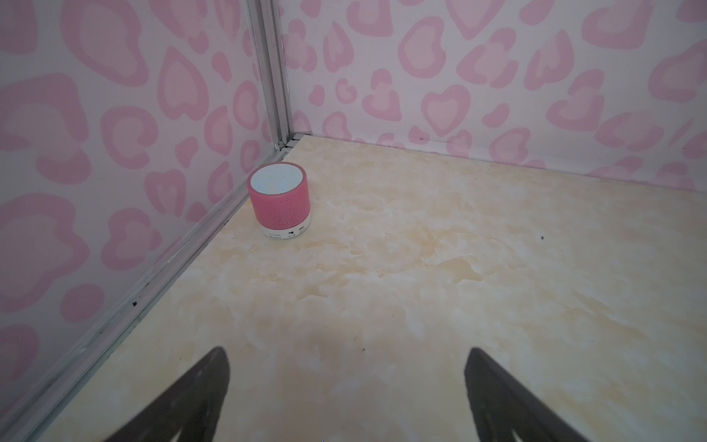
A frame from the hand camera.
- Which has the larger depth value, point (601,267) or point (282,345)?
- The farther one is point (601,267).
- Find the pink speaker and give the pixel.
- (280,203)
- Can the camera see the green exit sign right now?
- no
